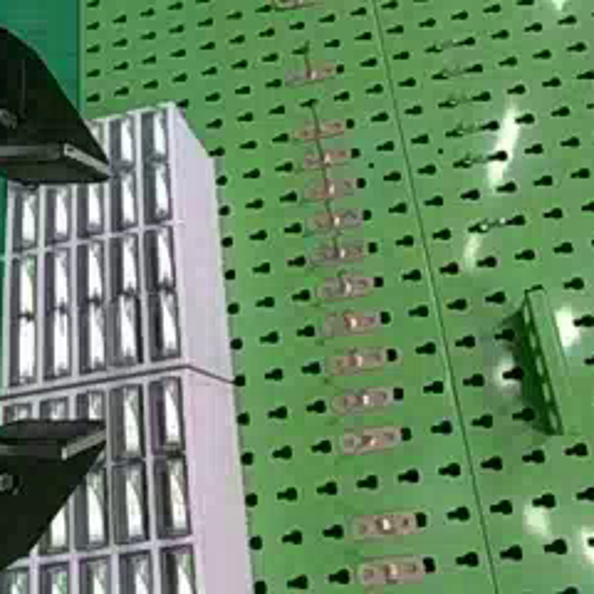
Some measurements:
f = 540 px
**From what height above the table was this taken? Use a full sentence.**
The camera is 0.680 metres above the table.

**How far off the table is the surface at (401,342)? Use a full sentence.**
Measured up from the table, the surface at (401,342) is at 0.000 metres.

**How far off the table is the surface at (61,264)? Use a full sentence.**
Measured up from the table, the surface at (61,264) is at 0.153 metres.

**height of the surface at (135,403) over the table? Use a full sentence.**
Measured up from the table, the surface at (135,403) is at 0.166 metres.

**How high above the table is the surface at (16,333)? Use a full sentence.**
Relative to the table, the height of the surface at (16,333) is 0.155 metres.

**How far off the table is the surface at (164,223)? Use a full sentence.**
The surface at (164,223) is 0.154 metres above the table.

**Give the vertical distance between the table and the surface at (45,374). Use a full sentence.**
The surface at (45,374) is 0.153 metres above the table.

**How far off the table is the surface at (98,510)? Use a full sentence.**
Relative to the table, the height of the surface at (98,510) is 0.159 metres.

